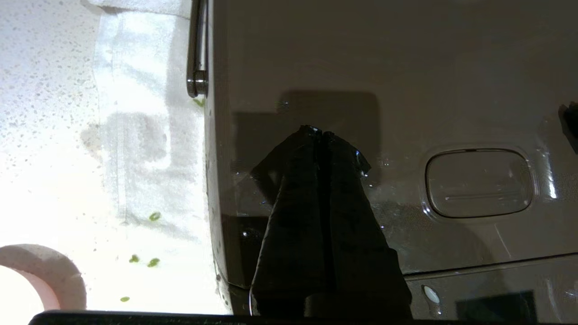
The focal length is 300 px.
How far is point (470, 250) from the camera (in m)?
0.18
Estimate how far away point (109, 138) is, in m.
0.30
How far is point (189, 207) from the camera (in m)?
0.30
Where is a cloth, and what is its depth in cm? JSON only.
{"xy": [135, 136], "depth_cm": 30.7}
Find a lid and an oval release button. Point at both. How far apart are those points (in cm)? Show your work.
Lid: pixel (406, 81), depth ≈ 19.7 cm
Oval release button: pixel (480, 183), depth ≈ 19.0 cm
Gap in the image plane ≈ 8.2 cm
Depth gap = 19.7 − 19.0 = 0.7 cm
Distance = √(gap in the image plane² + depth gap²) = √(8.2² + 0.7²) = 8.2 cm
